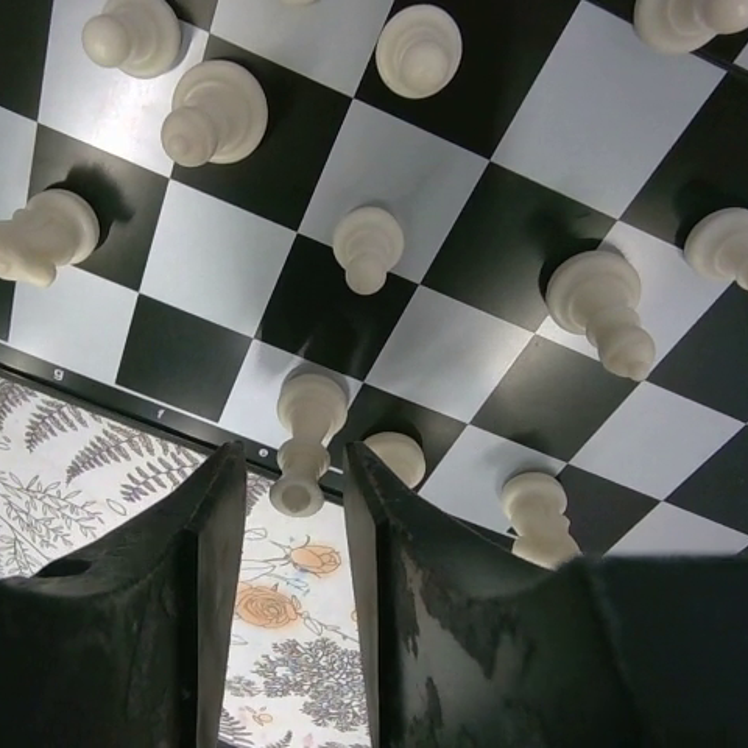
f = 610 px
For a person standing opposite the camera and facing it, which side of the cream-white rook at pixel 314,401 is the white pawn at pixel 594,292 on from their point of view, left or right?
=> left
Coming at the white pawn from the side opposite the cream-white rook: is that the left or right in the camera image?
=> right
For someone behind the camera facing the same way, is the board at pixel 569,141 on their left-hand side?
=> no
Which edge of the photo, left or right, is the board at pixel 569,141 nearer to?
=> right
